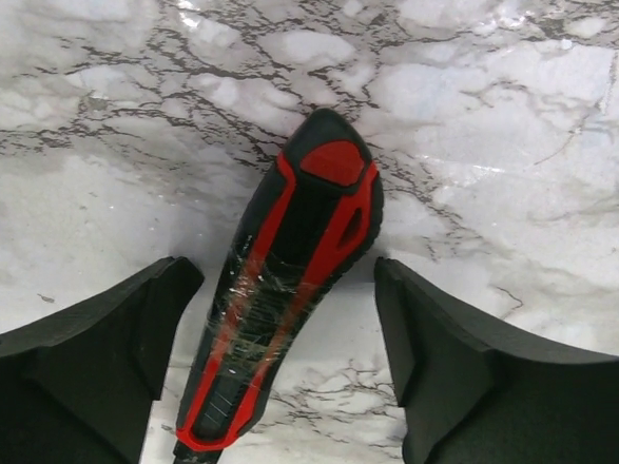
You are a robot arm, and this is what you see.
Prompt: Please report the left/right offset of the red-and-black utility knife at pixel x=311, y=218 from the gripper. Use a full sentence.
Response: The left/right displacement of the red-and-black utility knife at pixel x=311, y=218 relative to the tool tip is 0.011 m to the right.

